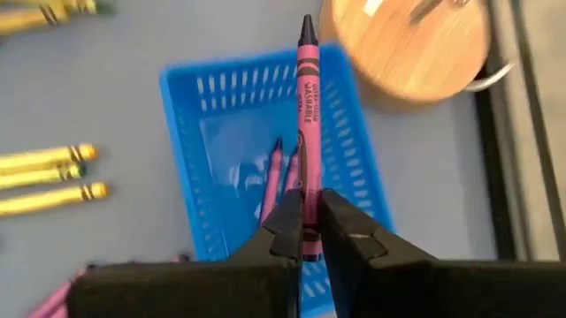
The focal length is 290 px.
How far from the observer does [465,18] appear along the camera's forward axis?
0.788ft

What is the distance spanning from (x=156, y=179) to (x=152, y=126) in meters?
0.039

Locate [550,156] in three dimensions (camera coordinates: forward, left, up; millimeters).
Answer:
(262, -247, 1)

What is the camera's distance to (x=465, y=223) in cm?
25.0

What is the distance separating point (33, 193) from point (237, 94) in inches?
5.89

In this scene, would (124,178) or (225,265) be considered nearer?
(225,265)

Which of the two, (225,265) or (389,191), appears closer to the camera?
(225,265)

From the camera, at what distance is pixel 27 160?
7.28 inches

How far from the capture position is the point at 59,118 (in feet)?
0.650

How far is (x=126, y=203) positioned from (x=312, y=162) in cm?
15.4

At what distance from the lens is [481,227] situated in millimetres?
252

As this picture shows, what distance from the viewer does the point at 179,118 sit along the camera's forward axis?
6.38 inches

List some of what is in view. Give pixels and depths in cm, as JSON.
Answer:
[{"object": "pink crayon", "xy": [309, 116], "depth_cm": 10.5}]

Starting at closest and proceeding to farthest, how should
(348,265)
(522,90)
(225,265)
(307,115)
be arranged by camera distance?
(225,265) < (348,265) < (307,115) < (522,90)

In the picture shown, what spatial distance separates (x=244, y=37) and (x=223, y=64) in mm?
80

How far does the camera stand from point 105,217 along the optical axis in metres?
0.195

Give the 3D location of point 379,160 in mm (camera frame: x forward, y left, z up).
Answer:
(242, -83, -2)

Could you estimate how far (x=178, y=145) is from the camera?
15.1cm
